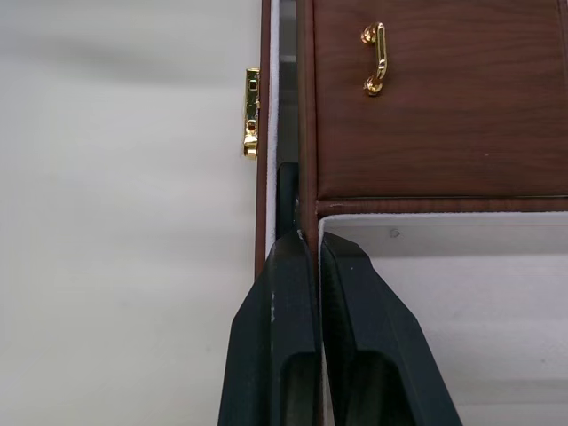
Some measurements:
Question: Give the depth of the spot at pixel x=358, y=303 relative to the camera. (Unit: meters) Leave out the unit.
Answer: 0.065

Question: Judging from the image, how far is the spot at pixel x=479, y=214 from the spot at pixel x=439, y=76, in meters? Leave out the unit.
Answer: 0.040

Question: What is the distance between the spot at pixel x=358, y=303 and the spot at pixel x=503, y=63, measured point to point, in meters? Leave out the unit.
Answer: 0.085

Question: camera to the spot at pixel x=374, y=159 distance pls
(Unit: meters) Leave out the unit.
Answer: 0.094

Question: Please report the distance between the lens and the spot at pixel x=479, y=214. (Unit: meters) Leave out the unit.
Answer: 0.091

Question: If I'm looking through this camera, how far away is the spot at pixel x=316, y=140, in meters? Leave out the unit.
Answer: 0.095

Question: From the camera, how far is the spot at pixel x=503, y=63, in meters? Leave out the unit.
Answer: 0.099

